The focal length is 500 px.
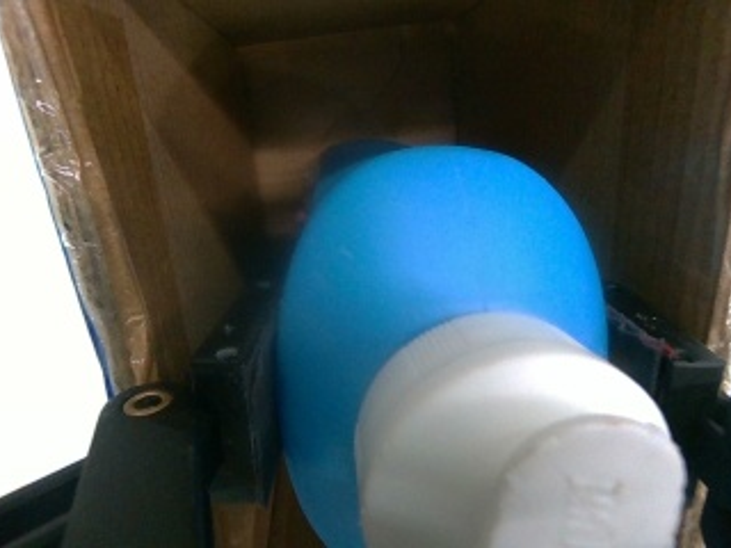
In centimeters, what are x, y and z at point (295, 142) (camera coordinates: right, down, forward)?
(-3.1, -5.9, 22.6)

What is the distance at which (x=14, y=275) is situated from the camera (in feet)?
0.775

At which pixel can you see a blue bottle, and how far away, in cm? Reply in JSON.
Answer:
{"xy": [437, 297], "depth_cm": 6.9}

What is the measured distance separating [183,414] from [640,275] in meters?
0.082

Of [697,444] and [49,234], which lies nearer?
[697,444]

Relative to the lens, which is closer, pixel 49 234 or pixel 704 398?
pixel 704 398

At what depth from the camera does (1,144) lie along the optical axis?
21.9 centimetres

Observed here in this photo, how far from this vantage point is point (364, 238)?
0.075 metres

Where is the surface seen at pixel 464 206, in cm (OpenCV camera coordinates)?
(1.5, -1.0, 7.5)

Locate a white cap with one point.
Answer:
(521, 439)

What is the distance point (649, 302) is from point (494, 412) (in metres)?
0.055

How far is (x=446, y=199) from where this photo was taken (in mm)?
76

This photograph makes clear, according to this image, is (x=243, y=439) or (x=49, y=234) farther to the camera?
(x=49, y=234)

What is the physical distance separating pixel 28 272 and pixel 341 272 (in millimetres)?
223

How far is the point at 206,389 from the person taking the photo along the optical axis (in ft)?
0.237

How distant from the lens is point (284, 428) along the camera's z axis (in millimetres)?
84

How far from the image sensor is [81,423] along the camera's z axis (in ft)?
0.852

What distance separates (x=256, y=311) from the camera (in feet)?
0.285
